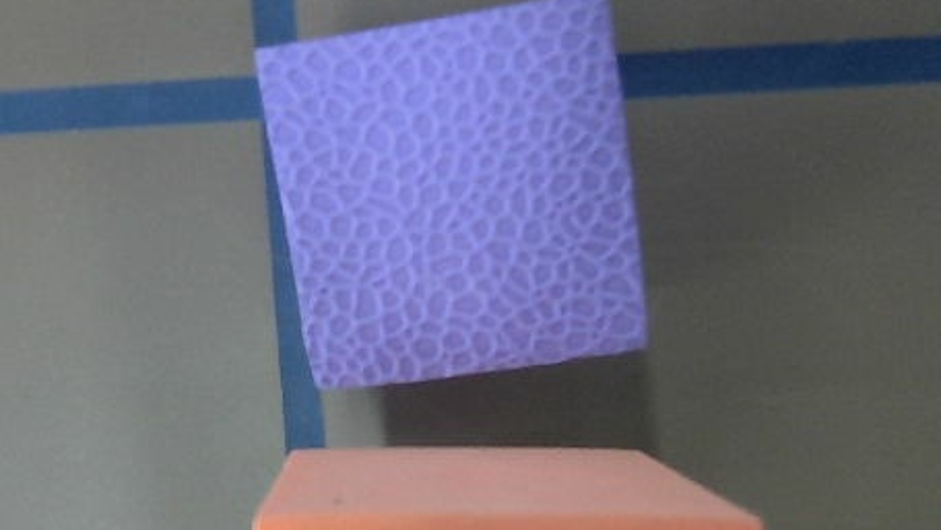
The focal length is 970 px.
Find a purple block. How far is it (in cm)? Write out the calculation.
Position in the image: (452, 161)
Endpoints: (430, 22), (484, 370)
Span in the image = sqrt((484 - 430)^2 + (370 - 22)^2) = 352 px
Actual span ≈ 5.4 cm
Distance from the camera = focal length * actual span / span in the image = 970 * 5.4 / 352 = 14.9 cm
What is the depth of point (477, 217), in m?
0.153
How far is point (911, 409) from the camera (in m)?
0.225
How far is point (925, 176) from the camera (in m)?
0.214
